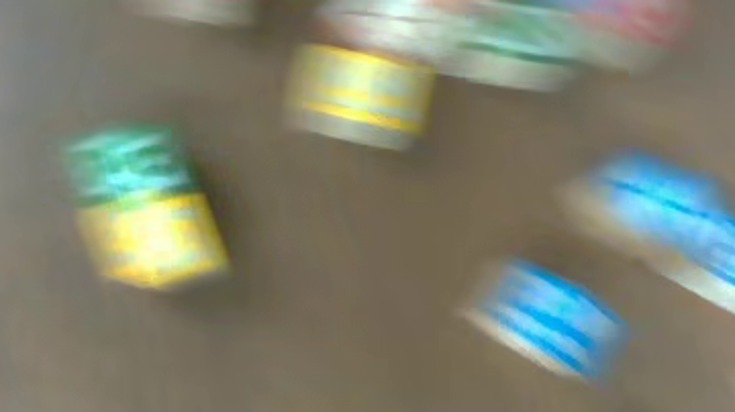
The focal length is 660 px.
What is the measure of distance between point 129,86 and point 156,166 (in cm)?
5.3

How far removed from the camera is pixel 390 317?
30.5 centimetres

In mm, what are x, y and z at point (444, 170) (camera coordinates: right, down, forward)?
(37, -17, 324)

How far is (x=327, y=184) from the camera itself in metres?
0.31

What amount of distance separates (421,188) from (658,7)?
0.557 ft

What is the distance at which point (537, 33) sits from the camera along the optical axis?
32.1 centimetres

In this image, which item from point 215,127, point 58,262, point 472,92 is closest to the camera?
point 58,262

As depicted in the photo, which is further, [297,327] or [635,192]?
[635,192]

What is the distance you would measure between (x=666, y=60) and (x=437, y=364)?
20.5cm

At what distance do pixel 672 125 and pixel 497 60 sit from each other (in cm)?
11.2

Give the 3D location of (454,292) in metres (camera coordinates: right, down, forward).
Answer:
(0.041, 0.041, 0.313)

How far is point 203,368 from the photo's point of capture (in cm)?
28.6

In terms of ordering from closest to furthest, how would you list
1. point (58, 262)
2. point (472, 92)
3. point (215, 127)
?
point (58, 262) < point (215, 127) < point (472, 92)

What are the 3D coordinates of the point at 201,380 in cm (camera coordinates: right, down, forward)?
(-7.3, 7.7, 28.5)

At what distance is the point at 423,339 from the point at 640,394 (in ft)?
0.37

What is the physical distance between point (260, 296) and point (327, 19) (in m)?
0.14

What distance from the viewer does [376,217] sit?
1.029 ft

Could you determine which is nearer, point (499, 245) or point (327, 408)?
point (327, 408)

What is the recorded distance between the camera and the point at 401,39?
299 millimetres

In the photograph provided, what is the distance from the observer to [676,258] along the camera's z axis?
0.33m

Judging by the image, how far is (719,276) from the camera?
1.005 feet

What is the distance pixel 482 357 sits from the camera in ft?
1.01

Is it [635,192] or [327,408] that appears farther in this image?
[635,192]
